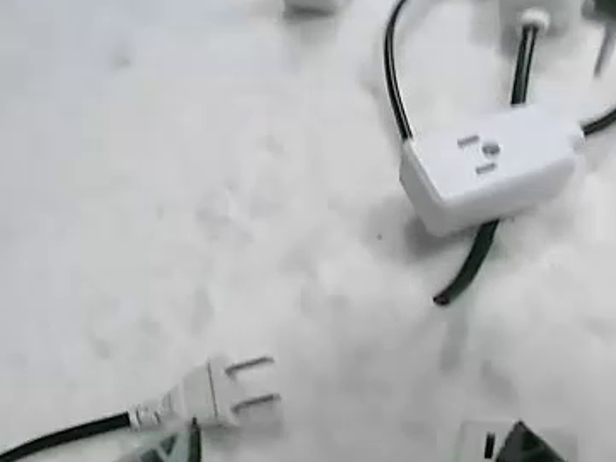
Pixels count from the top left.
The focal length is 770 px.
distance camera to the surface at column 145, row 115 (centimetres): 32.6
the loose plug at column 222, row 392 distance to camera (centimetres): 24.4
the loose plug at column 222, row 392–the surface at column 586, row 24 distance (centimetres): 18.2
the surface at column 130, row 135 distance from viewpoint (centimetres): 32.2
depth at the surface at column 183, row 178 (centimetres): 30.1
the surface at column 586, row 24 camera range (centimetres): 29.3
camera depth of the surface at column 157, row 34 (centimetres): 35.2
the surface at column 581, row 242 distance to camera (centimetres): 24.9
